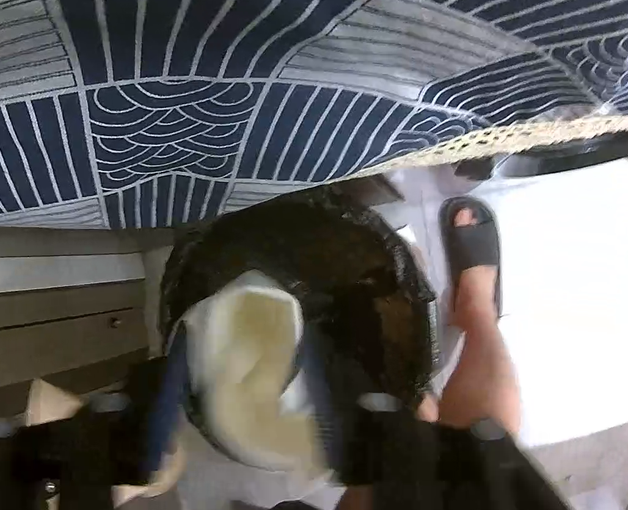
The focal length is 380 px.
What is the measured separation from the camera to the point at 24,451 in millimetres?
55

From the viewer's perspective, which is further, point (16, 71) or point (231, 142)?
point (231, 142)

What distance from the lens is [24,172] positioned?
0.421 ft

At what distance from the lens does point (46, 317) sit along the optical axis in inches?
26.85

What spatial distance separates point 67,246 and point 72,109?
0.81 m

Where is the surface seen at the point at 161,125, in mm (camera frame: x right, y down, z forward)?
(-64, -56, 144)

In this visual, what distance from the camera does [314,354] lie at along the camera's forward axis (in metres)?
0.10

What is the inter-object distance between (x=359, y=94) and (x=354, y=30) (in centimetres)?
5.8

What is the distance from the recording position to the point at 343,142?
0.19 meters

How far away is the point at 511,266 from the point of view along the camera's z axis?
2.350 ft

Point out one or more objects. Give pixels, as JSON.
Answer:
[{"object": "bin", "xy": [343, 284]}, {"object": "black slipper", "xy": [472, 246]}]

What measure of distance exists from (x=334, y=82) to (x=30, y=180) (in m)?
0.14

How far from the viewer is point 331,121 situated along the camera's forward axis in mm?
172

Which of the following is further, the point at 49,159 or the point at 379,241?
the point at 379,241

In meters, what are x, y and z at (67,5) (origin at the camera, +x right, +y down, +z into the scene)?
(-0.052, -0.057, 0.057)

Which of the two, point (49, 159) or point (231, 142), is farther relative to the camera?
point (231, 142)

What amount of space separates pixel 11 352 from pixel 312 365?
812 millimetres

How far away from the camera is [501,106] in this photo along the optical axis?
6.76 inches
